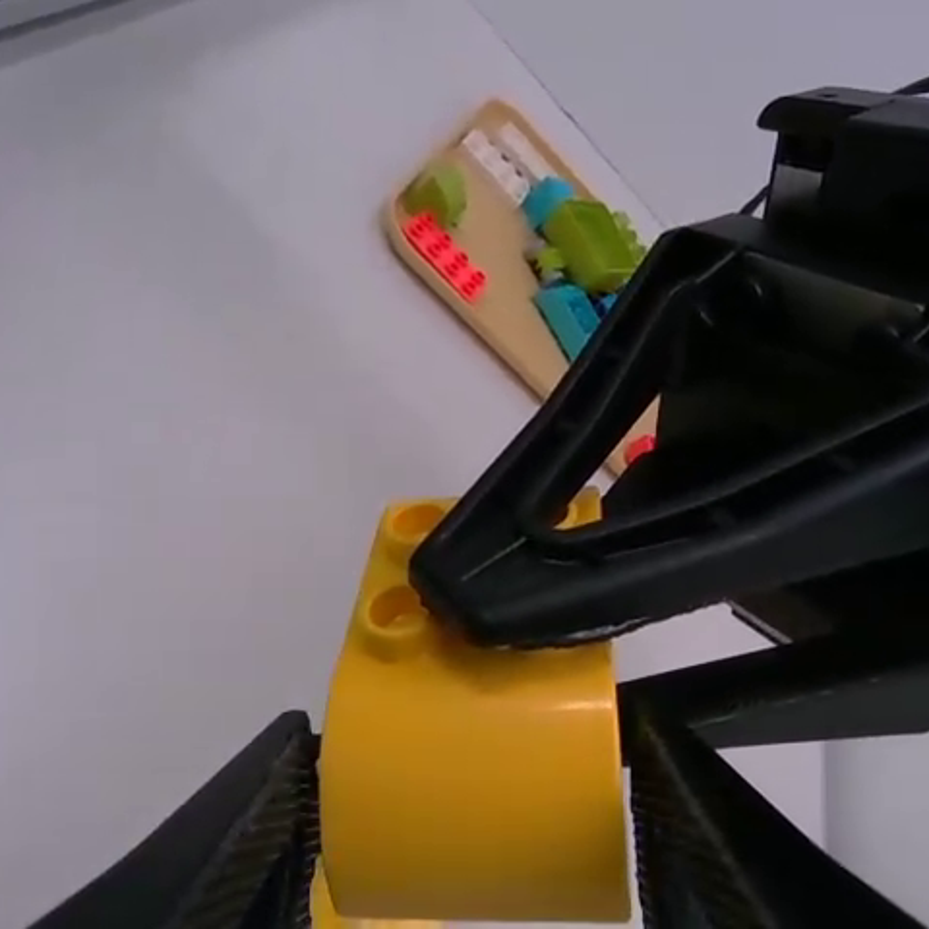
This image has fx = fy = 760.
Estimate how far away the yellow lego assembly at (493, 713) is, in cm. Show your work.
True size ≈ 3.1 cm
Opposite edges: (326, 713), (618, 713)
Apparent size = 618 - 326 = 292 px
Distance = focal length × true size / apparent size = 760 × 3.1 / 292 = 8.1 cm
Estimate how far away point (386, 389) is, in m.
0.418
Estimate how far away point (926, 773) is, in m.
0.533
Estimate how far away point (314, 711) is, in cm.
31.2
